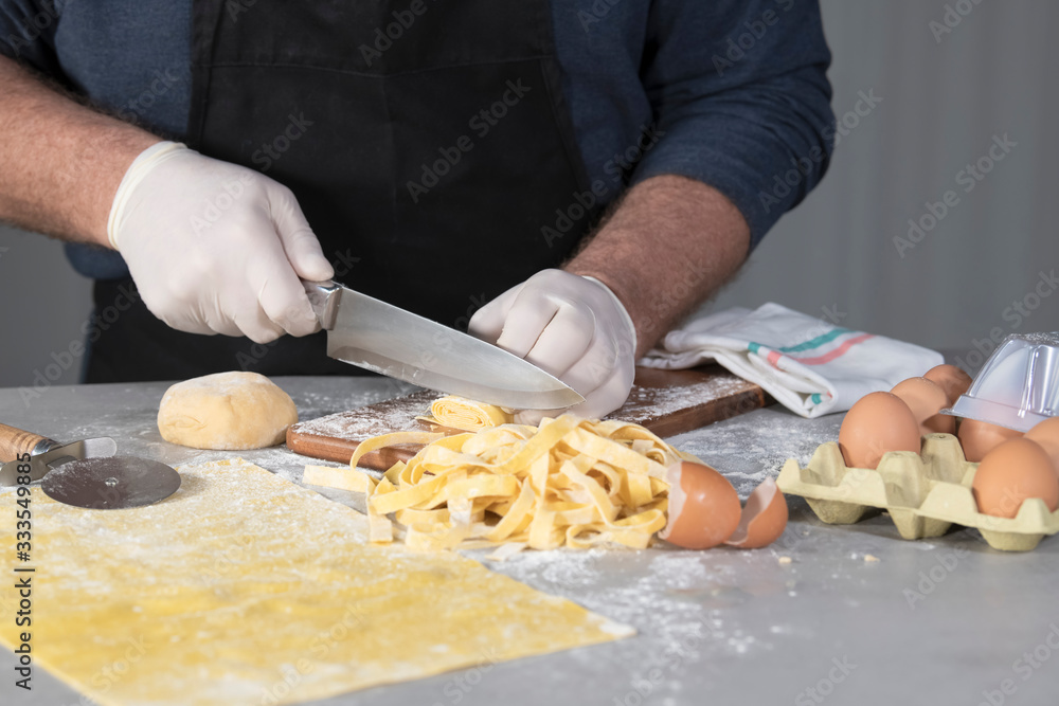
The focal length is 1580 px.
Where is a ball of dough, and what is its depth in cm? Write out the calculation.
Position in the image: (226, 412)
Edge pixels: (158, 414), (297, 411)
Size in the image = sqrt((297 - 158)^2 + (414 - 411)^2) = 139 px
Real size ≈ 9.2 cm
Distance from the camera = focal length * real size / size in the image = 1580 * 9.2 / 139 = 104.6 cm
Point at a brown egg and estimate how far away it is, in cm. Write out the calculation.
Position in the image: (699, 507)
Edge pixels: (694, 464), (705, 548)
Size in the image = sqrt((705 - 694)^2 + (548 - 464)^2) = 85 px
Real size ≈ 4.7 cm
Distance from the camera = focal length * real size / size in the image = 1580 * 4.7 / 85 = 87.4 cm
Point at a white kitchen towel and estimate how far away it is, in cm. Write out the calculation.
Position in the image: (794, 356)
Edge pixels: (650, 351), (938, 364)
Size in the image = sqrt((938 - 650)^2 + (364 - 351)^2) = 288 px
Real size ≈ 22.4 cm
Distance from the camera = focal length * real size / size in the image = 1580 * 22.4 / 288 = 122.9 cm
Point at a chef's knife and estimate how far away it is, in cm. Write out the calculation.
Position in the image: (430, 353)
Edge pixels: (309, 300), (576, 403)
Size in the image = sqrt((576 - 309)^2 + (403 - 300)^2) = 286 px
Real size ≈ 19.0 cm
Distance from the camera = focal length * real size / size in the image = 1580 * 19.0 / 286 = 105.0 cm
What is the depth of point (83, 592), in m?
0.817
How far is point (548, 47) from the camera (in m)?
1.277
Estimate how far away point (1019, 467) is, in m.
0.852
